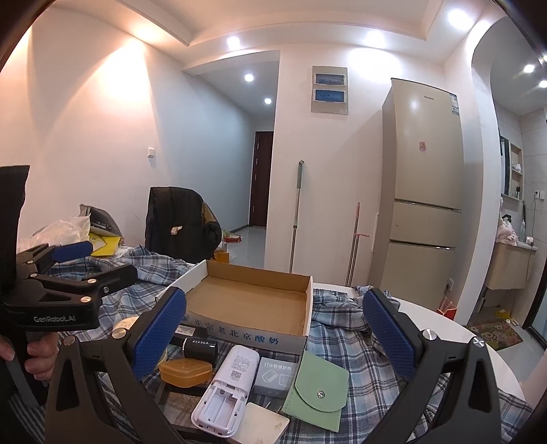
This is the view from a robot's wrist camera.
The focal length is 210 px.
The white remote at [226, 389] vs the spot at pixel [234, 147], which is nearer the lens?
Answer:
The white remote at [226, 389]
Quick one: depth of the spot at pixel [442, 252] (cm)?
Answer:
Around 101.9 cm
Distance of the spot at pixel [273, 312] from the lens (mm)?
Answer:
Around 351 mm
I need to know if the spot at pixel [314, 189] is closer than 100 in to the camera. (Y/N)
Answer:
Y
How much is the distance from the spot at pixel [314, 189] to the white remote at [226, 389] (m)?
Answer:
Around 1.650 m
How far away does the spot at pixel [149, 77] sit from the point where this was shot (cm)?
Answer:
Around 146.3 cm
